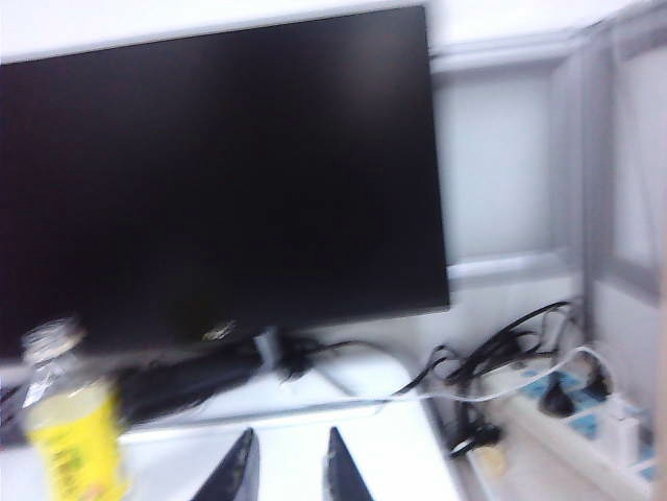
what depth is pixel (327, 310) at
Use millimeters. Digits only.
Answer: 528
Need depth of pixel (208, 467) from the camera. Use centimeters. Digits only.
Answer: 45.4
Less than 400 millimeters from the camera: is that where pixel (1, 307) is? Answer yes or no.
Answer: no
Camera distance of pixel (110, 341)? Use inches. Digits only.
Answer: 21.5
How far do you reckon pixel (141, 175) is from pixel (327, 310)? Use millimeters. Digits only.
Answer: 245
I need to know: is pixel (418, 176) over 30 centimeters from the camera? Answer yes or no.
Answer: yes
